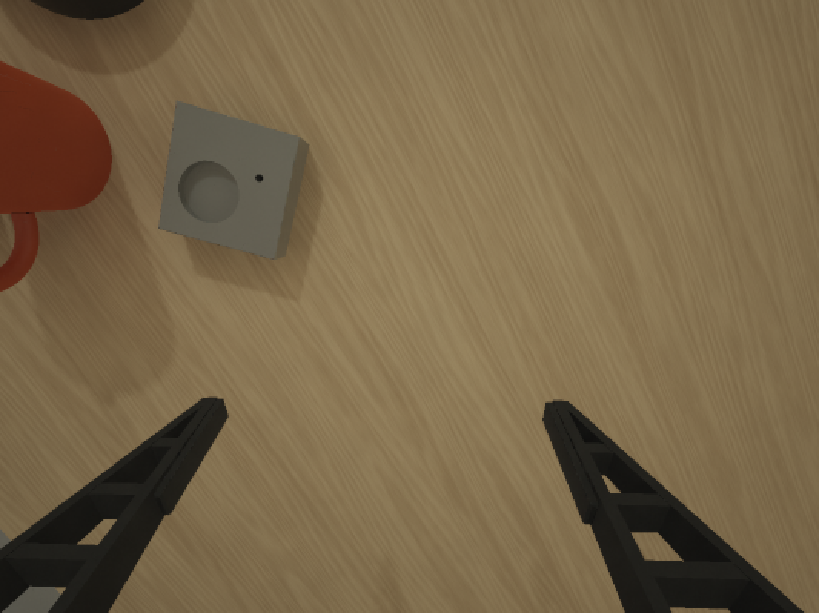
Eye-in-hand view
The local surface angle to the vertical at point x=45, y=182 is 3 deg.
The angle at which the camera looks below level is 76 deg.
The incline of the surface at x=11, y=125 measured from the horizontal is 88 deg.
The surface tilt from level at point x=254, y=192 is 0 deg.
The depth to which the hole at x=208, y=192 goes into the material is 0.6 centimetres.
